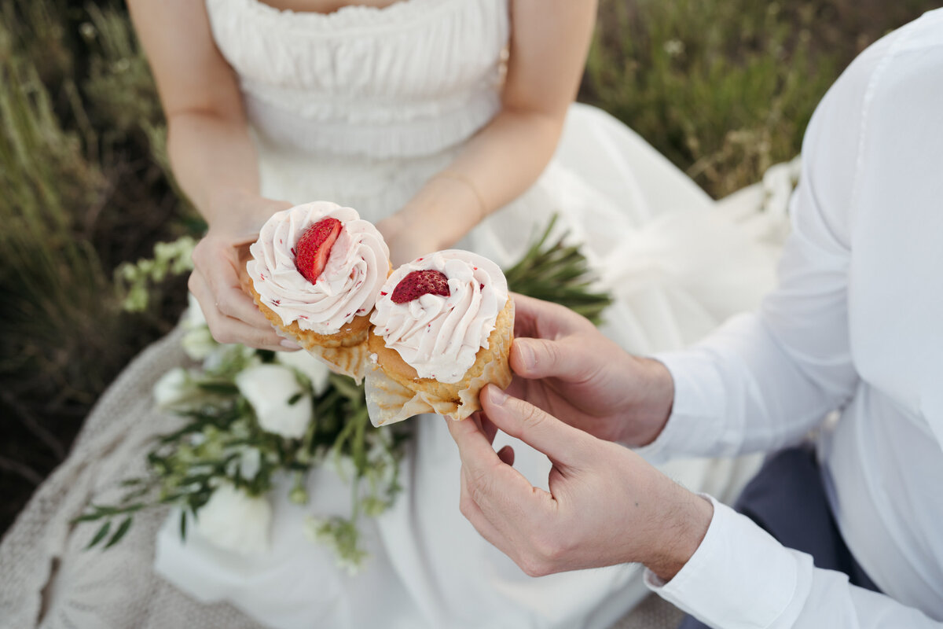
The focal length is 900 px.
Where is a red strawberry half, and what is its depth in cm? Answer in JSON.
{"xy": [316, 248], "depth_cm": 38.6}
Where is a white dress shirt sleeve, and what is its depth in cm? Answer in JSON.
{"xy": [788, 321], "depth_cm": 48.5}
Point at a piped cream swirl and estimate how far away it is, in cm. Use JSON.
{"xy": [336, 277], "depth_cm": 39.0}
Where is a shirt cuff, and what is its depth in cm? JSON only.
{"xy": [688, 407], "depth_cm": 47.2}
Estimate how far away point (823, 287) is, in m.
0.46
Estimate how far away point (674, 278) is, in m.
0.62
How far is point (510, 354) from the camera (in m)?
0.41
